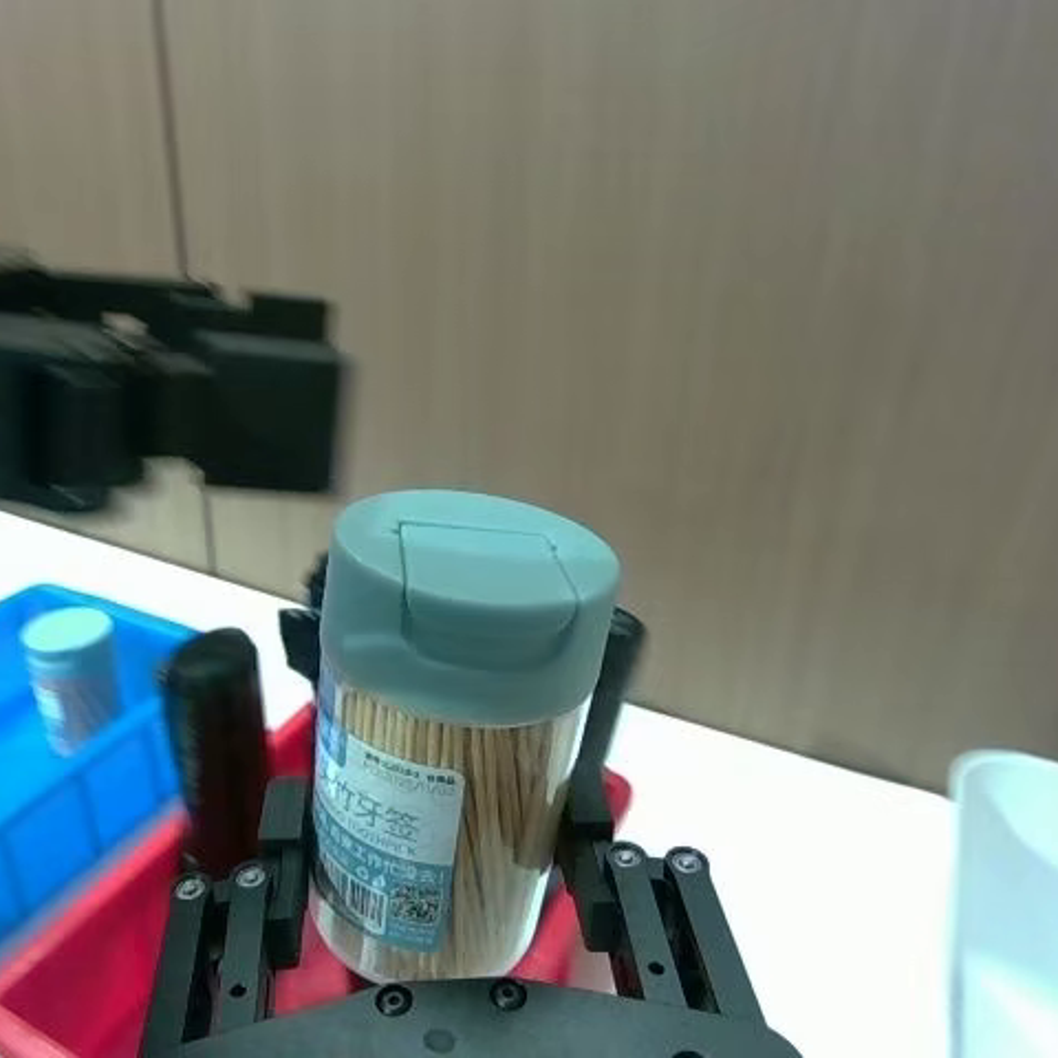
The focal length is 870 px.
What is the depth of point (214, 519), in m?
0.733
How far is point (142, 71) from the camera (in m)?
0.609
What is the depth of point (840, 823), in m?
0.493
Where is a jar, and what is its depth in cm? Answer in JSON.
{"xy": [468, 605], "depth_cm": 11.2}
